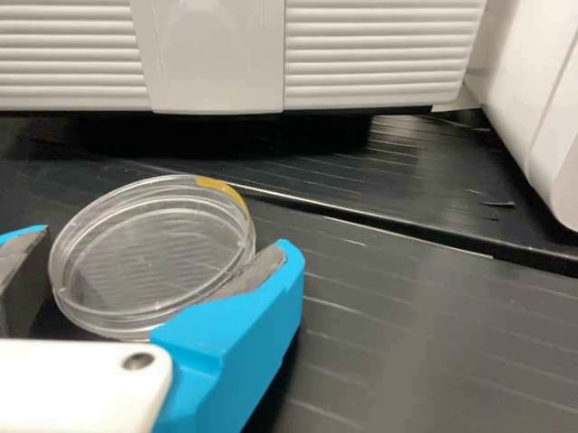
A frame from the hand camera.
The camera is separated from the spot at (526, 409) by 139 mm.
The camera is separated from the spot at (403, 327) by 160 mm.
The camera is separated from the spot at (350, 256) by 184 mm.
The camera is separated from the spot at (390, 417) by 137 mm.
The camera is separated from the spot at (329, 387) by 143 mm.
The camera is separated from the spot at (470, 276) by 178 mm.
